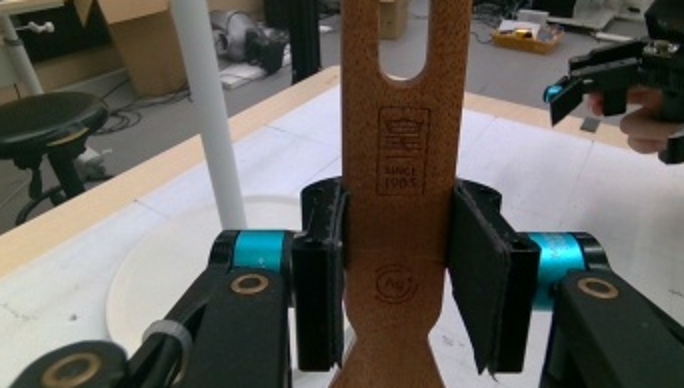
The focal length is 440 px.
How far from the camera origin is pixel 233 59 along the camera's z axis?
2531 mm

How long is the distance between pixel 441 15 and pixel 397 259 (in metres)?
0.051

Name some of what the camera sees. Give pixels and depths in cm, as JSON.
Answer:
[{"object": "flat handle", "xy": [401, 135], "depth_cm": 9.0}]

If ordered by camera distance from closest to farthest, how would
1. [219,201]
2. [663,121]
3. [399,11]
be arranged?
1. [219,201]
2. [663,121]
3. [399,11]

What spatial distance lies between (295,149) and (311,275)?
1.559 ft

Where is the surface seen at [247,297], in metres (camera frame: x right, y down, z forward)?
(-0.014, 0.016, 0.067)

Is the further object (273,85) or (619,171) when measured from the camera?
(273,85)

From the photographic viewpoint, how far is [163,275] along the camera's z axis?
0.355 metres

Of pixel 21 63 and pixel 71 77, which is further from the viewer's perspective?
pixel 71 77

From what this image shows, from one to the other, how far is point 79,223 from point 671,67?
21.20 inches

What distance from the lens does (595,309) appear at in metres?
0.062

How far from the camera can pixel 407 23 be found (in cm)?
309.9

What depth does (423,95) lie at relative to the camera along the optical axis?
0.089 meters

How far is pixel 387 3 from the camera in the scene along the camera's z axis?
9.249ft

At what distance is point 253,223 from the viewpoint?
0.406 metres

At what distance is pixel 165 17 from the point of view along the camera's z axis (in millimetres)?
2054

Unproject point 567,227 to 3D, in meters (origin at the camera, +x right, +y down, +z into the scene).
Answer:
(0.217, 0.032, 0.411)

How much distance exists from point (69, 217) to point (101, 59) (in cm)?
248.5
